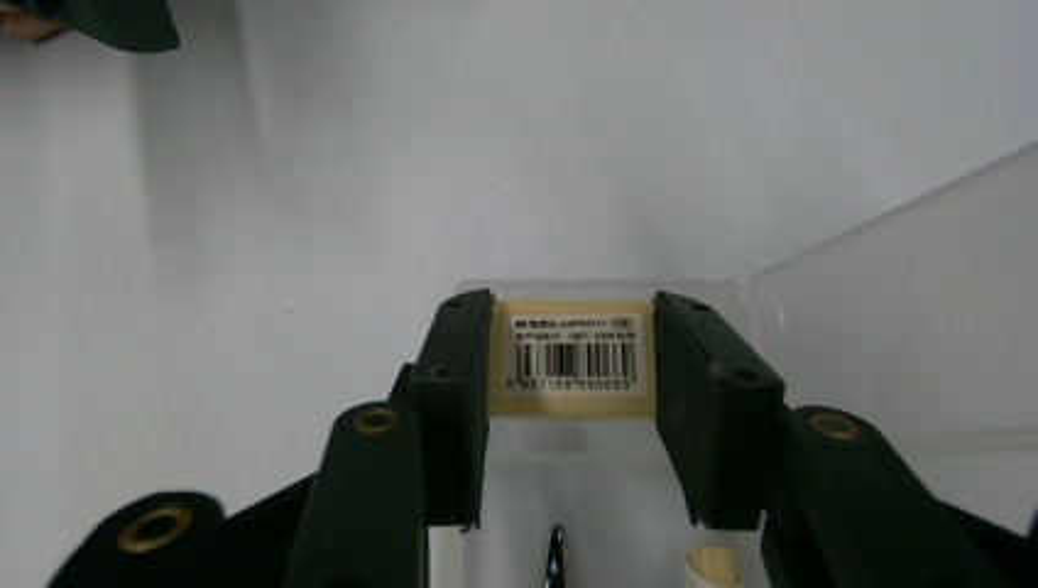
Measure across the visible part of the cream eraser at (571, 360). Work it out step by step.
True span ≈ 1.8 cm
Edges: (571, 302), (571, 415)
Span in pixels = 415 - 302 = 113 px
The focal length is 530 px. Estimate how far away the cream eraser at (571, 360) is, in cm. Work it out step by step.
Depth = focal length · true span / span in pixels = 530 · 1.8 / 113 = 8.4 cm
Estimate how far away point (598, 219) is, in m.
0.163
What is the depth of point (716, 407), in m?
0.067
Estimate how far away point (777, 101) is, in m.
0.176
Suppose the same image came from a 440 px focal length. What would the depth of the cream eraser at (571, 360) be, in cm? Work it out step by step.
Depth = focal length · true span / span in pixels = 440 · 1.8 / 113 = 7.0 cm
